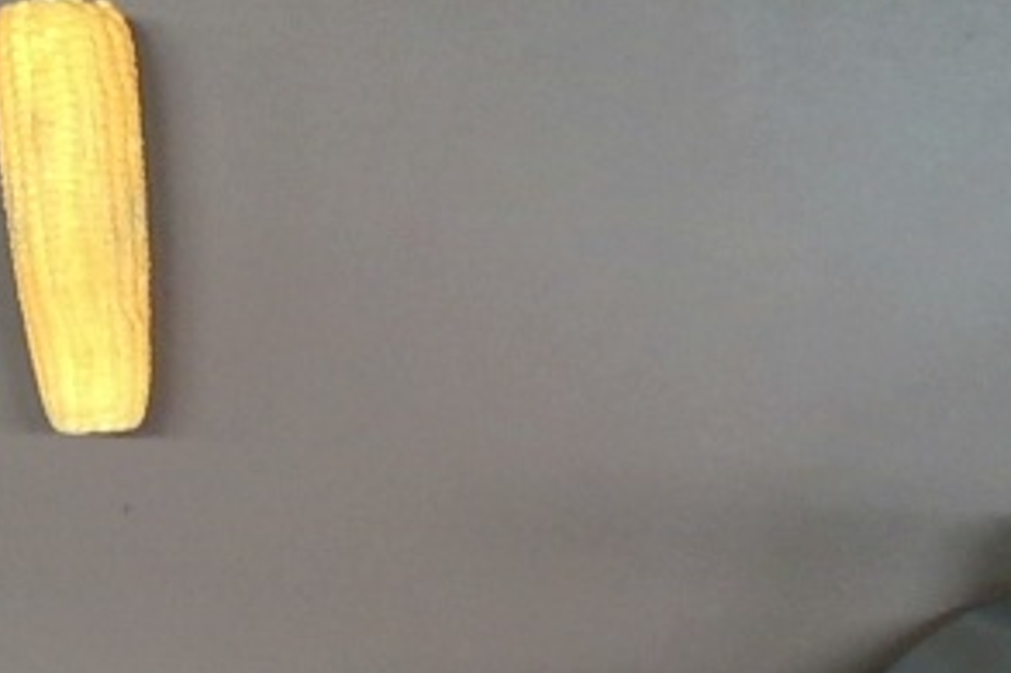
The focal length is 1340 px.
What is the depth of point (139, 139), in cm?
47.9
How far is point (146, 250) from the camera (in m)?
0.49
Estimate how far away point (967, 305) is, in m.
0.54
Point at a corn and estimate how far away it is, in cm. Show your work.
Pixel: (60, 50)
Opposite edges: (7, 218), (141, 208)
Apparent span = √((141 − 7)² + (218 − 208)²) = 134 px
Physical span ≈ 4.7 cm
Depth = focal length × physical span / apparent span = 1340 × 4.7 / 134 = 47.0 cm
